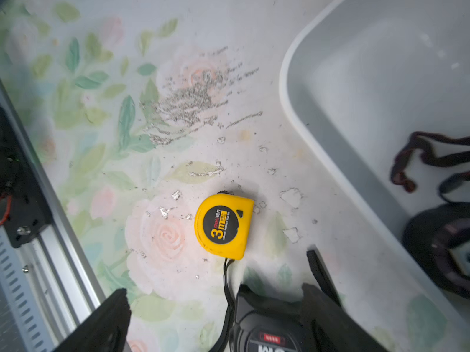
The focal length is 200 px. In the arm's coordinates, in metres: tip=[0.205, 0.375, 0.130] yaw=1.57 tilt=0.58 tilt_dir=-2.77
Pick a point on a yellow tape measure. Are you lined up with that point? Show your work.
Yellow tape measure: at (223, 226)
Spot straight below the gripper: (234, 247)
Gap right in the picture ≈ -0.011 m
Gap up in the picture ≈ 0.017 m
Picture right, in the arm's axes = (cos(yaw), sin(yaw)) = (cos(1.57), sin(1.57)) = (0.001, 1.000)
Picture up, in the arm's axes = (-sin(yaw), cos(yaw)) = (-1.000, 0.001)
Move = gap right × picture right + gap up × picture up = -0.011 × (0.001, 1.000) + 0.017 × (-1.000, 0.001) = (-0.017, -0.011) m
New position = tip + move = (0.205, 0.375) + (-0.017, -0.011) = (0.188, 0.364) m
Length of the move = √((-0.017)² + (-0.011)²) = 0.02025 m
Lined up (within 0.02 m)? 0.02025 ≥ 0.02, so no
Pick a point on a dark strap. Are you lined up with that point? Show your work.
Dark strap: at (439, 157)
Spot straight below the gripper: (234, 247)
Gap right in the picture ≈ 0.178 m
Gap up in the picture ≈ 0.079 m
Picture right, in the arm's axes = (cos(yaw), sin(yaw)) = (cos(1.57), sin(1.57)) = (0.001, 1.000)
Picture up, in the arm's axes = (-sin(yaw), cos(yaw)) = (-1.000, 0.001)
Move = gap right × picture right + gap up × picture up = 0.178 × (0.001, 1.000) + 0.079 × (-1.000, 0.001) = (-0.079, 0.178) m
New position = tip + move = (0.205, 0.375) + (-0.079, 0.178) = (0.126, 0.553) m
Length of the move = √((-0.079)² + 0.178²) = 0.195 m
Lined up (within 0.02 m)? 0.195 ≥ 0.02, so no
